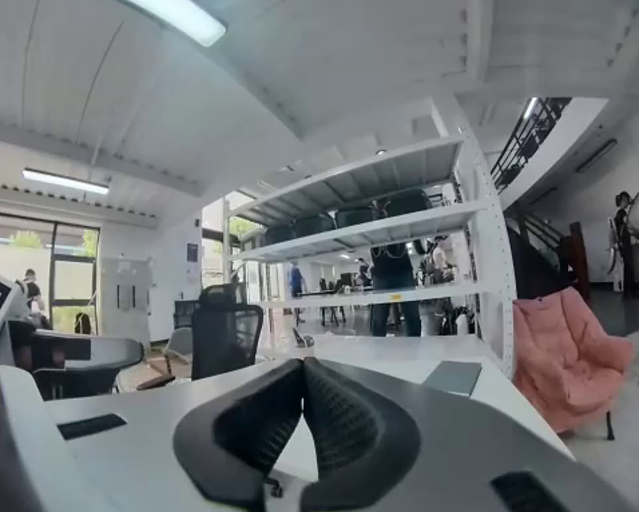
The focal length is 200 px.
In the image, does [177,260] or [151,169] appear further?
[177,260]

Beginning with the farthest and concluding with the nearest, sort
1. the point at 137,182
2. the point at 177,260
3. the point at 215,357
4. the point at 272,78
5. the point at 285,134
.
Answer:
the point at 177,260 → the point at 137,182 → the point at 285,134 → the point at 272,78 → the point at 215,357

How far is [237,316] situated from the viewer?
119.5 cm

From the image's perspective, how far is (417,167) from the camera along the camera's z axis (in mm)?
1469

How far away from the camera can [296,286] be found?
18.207 feet

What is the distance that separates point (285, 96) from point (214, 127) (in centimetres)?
94.5

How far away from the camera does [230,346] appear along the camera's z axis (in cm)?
112.8

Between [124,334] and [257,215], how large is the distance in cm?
396.8

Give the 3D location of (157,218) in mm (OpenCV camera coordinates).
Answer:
(-4074, -981, 4188)

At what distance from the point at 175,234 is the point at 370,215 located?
17.477 ft

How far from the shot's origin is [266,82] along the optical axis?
1.641m

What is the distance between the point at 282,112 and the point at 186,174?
198.9 centimetres

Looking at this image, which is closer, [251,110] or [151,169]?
[251,110]

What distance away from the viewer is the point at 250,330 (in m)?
1.150

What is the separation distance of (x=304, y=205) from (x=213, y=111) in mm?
1520

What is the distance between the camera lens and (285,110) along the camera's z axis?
6.709 ft

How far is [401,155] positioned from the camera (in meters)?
1.291

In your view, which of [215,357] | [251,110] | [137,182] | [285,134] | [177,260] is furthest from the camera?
[177,260]

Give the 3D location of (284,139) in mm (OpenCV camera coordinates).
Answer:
(-444, -1536, 2443)

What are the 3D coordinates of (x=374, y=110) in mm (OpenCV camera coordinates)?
(652, -1647, 2011)

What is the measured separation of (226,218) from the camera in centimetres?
197.1

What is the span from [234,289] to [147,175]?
2827mm

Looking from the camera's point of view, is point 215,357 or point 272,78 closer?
point 215,357
